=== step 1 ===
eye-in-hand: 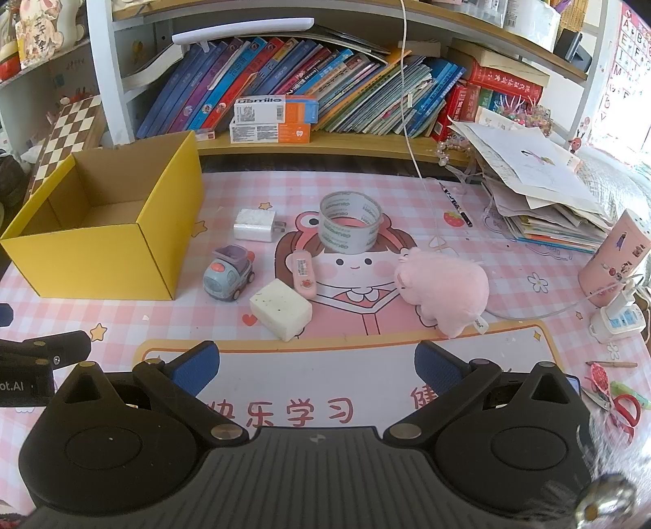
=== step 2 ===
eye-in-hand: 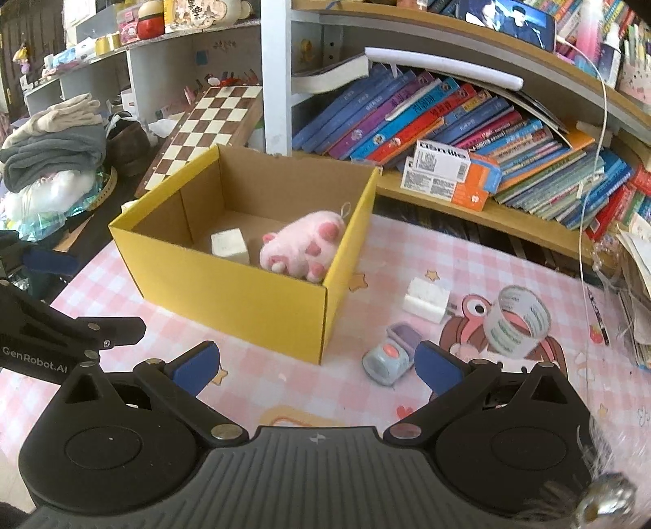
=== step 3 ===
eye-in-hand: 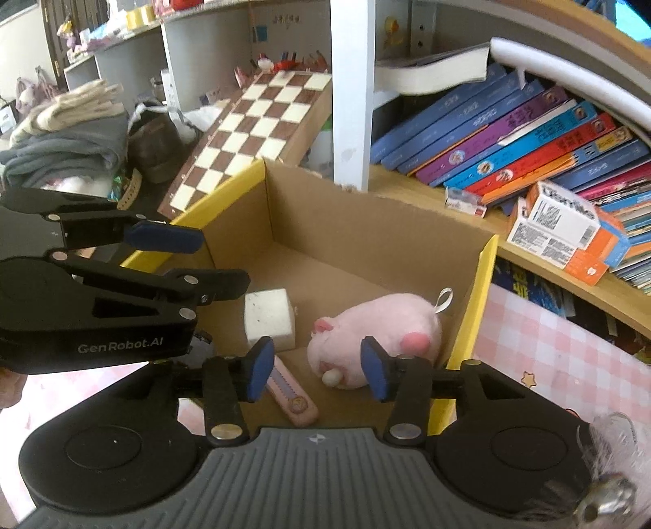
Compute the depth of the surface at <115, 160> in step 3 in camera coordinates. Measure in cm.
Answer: 33.3 centimeters
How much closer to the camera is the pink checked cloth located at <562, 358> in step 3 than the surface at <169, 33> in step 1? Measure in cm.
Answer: 23.7 centimeters
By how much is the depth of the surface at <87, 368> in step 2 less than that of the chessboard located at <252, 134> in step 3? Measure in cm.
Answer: 28.5 centimeters
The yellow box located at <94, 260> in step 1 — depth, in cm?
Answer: 26.3 centimeters
